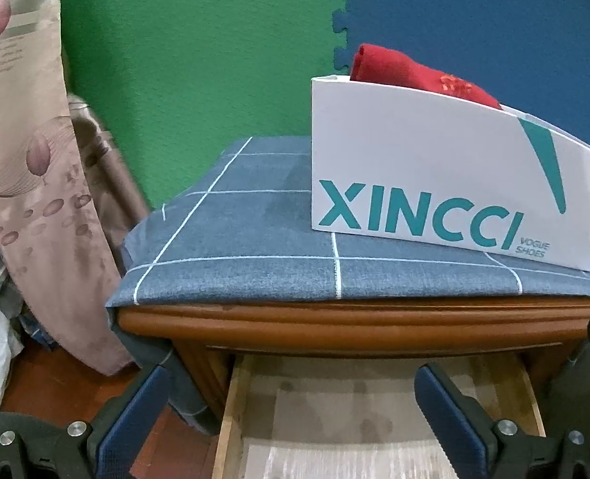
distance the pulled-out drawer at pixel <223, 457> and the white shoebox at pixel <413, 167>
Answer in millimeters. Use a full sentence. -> The distance separating the pulled-out drawer at pixel <223, 457> and the white shoebox at pixel <413, 167> is roughly 289 mm.
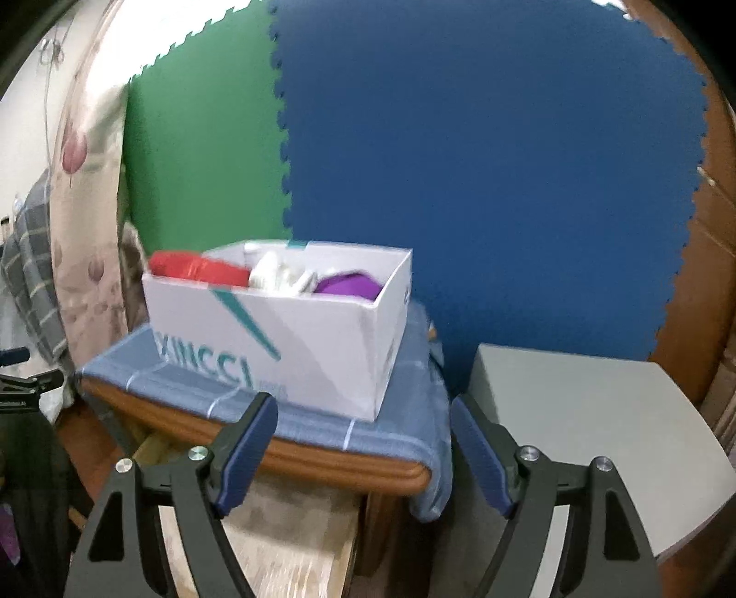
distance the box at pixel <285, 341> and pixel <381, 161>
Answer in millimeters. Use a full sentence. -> The distance separating the box at pixel <285, 341> and pixel <381, 161> is roughly 410 mm.
